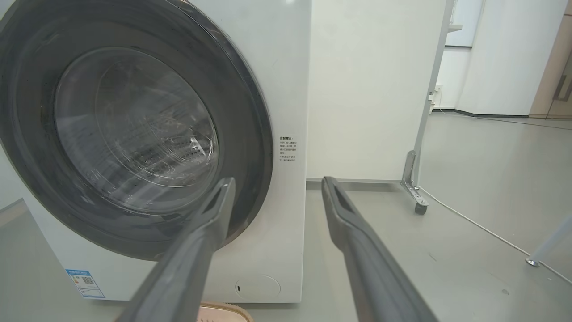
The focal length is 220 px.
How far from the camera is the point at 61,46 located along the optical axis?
316 mm

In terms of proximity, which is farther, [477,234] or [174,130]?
[477,234]

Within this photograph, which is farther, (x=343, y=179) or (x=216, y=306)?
(x=343, y=179)

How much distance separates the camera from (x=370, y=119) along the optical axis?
90.2 centimetres

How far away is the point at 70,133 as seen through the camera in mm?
397

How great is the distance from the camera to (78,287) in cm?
55.1

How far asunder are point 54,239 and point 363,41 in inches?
41.80

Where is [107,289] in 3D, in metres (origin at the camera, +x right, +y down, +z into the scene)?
(-0.465, 0.290, 0.550)

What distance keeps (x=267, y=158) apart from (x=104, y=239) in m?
0.384

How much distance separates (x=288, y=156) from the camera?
39.9 centimetres

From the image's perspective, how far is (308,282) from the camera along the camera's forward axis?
0.648 meters

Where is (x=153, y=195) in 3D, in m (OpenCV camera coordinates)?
(-0.276, 0.036, 0.450)

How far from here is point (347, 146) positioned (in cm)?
95.0

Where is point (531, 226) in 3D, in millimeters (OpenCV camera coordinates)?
(962, 190, 813)

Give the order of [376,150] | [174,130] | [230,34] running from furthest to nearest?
[376,150] > [174,130] > [230,34]

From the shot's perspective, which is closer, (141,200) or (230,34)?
(230,34)

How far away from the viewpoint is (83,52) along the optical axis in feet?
1.071

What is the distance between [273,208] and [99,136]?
0.374 m

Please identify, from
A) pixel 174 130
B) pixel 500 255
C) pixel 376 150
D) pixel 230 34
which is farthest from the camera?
pixel 376 150

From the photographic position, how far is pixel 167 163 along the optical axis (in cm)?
45.0

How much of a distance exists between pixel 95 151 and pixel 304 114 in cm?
42.4

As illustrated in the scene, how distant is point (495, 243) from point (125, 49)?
1.155 metres

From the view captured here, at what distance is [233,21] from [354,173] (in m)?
0.831
